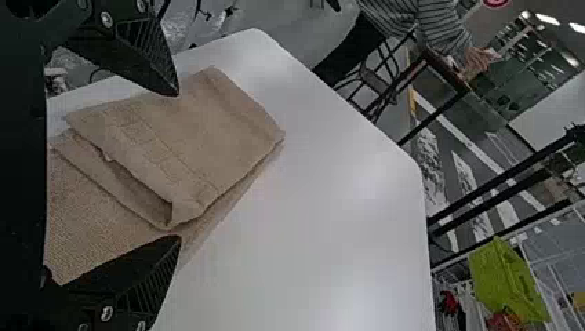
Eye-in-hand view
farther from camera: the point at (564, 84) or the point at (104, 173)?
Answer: point at (564, 84)
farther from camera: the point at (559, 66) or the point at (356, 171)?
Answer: point at (559, 66)
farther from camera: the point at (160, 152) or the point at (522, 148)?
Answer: point at (522, 148)
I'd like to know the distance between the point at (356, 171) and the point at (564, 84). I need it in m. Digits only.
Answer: 8.29
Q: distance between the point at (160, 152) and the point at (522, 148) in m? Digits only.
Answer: 8.49
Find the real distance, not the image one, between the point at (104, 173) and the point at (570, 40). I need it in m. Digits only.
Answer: 8.54
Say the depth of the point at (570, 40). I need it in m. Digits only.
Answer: 6.07
